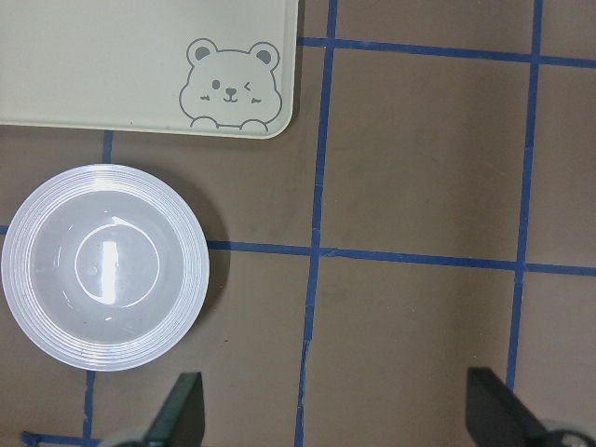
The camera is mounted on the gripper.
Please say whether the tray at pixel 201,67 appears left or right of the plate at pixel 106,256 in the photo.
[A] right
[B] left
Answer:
A
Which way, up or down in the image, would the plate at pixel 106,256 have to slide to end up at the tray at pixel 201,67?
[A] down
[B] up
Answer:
B
